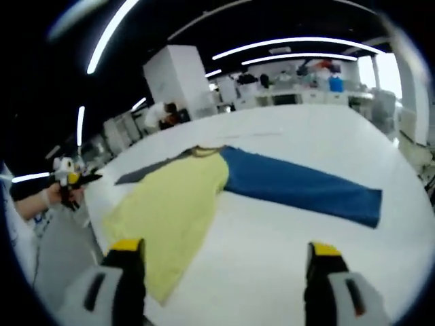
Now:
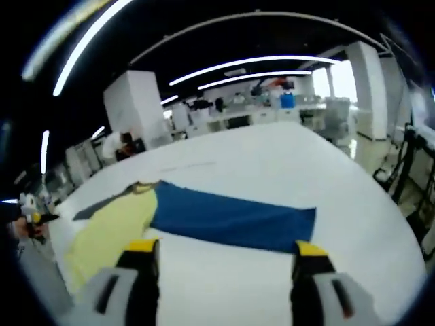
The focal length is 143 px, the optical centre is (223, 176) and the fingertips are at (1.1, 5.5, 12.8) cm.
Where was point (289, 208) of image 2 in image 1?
[360, 186]
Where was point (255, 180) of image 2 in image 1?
[325, 155]
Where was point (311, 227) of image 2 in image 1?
[379, 207]
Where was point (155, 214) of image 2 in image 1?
[228, 178]
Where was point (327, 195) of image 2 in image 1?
[390, 180]
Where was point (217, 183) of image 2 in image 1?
[290, 153]
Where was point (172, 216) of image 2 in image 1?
[251, 181]
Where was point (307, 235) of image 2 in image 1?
[377, 213]
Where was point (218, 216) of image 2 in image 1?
[300, 184]
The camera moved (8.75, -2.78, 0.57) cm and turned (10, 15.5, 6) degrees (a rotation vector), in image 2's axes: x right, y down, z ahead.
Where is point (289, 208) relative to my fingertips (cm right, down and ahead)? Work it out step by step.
In image 1: (360, 186)
Lens distortion: too large to triangulate
Estimated depth: about 22.6 cm
Right of the camera: about 11.4 cm
Down from the camera: about 5.7 cm
From the fingertips = (right, down, depth) - fingertips = (11.4, 5.7, 22.6) - (1.1, 5.5, 12.8) = (10.3, 0.2, 9.8) cm
Between the fingers? no
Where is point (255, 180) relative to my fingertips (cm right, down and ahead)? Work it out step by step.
In image 1: (325, 155)
Lens distortion: too large to triangulate
Estimated depth: about 34.2 cm
Right of the camera = (x - centre x) * depth / focal length = (255 - 223) * 34.2 / 143 = 7.7 cm
Down from the camera = (y - centre y) * depth / focal length = (180 - 176) * 34.2 / 143 = 1.0 cm
From the fingertips = (right, down, depth) - fingertips = (7.7, 1.0, 34.2) - (1.1, 5.5, 12.8) = (6.6, -4.5, 21.4) cm
Between the fingers? no
